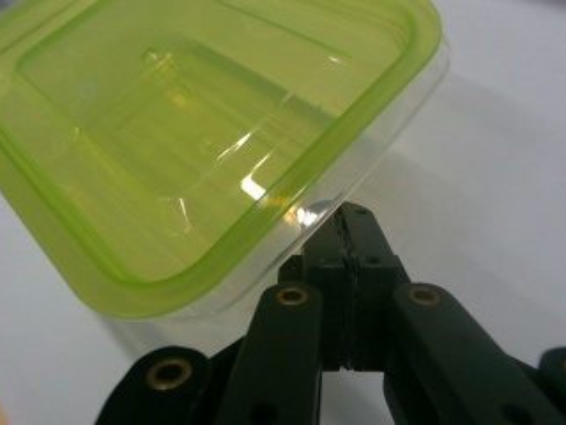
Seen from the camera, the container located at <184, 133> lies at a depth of 17.2cm.
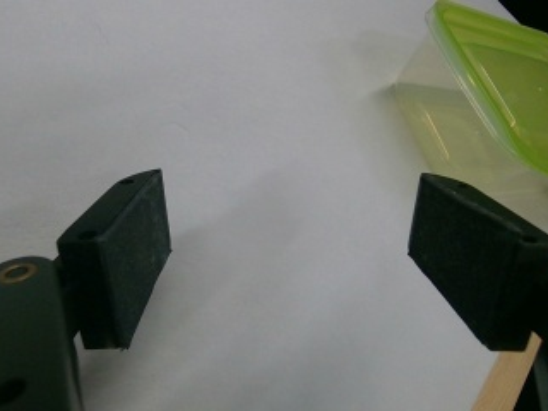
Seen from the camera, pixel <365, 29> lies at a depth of 26.2cm.
